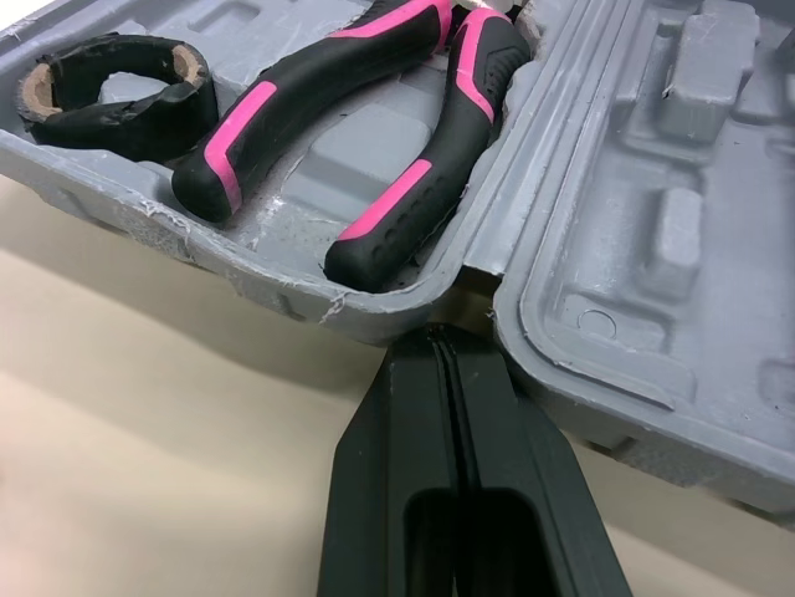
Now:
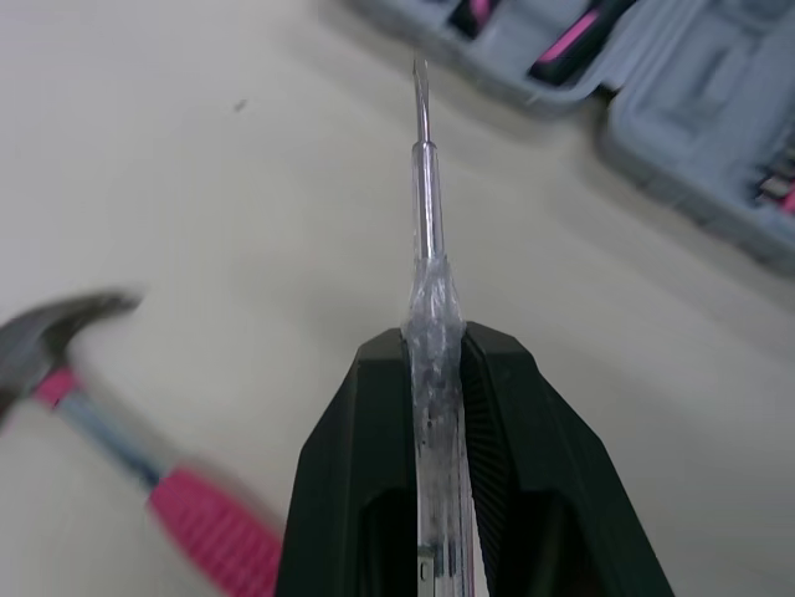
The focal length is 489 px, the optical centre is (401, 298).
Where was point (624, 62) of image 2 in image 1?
[498, 228]
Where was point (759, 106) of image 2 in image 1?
[752, 273]
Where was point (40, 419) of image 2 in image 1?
out of view
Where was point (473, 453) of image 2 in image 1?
on the gripper
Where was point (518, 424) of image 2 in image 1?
on the gripper
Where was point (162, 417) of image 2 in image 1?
out of view
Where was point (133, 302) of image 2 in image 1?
out of view
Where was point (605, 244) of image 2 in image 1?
out of view
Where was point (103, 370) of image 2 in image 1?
out of view
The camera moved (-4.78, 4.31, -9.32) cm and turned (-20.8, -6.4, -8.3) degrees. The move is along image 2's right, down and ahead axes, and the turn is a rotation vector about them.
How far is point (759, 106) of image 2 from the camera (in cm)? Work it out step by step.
Match in image 1: (752, 273)
Lens distortion: small
With the camera's turn undone = (752, 273) rotated by (20.8, 6.4, 8.3) degrees = (888, 139)
Parallax in x = 888 - 759 = 129 px
Pixels from centre = 888 - 401 = 487 px
Depth = (focal length * move right - pixels from centre * move ahead) / parallax = (489 * (-4.78) - 487 * (-9.32)) / 129 = (-2337.42 - (-4538.84)) / 129 = 2201.42 / 129 = 17.1 cm
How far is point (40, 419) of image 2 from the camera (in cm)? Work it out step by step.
Match in image 1: out of view, so can't triangulate
Depth by eye: about 16.7 cm
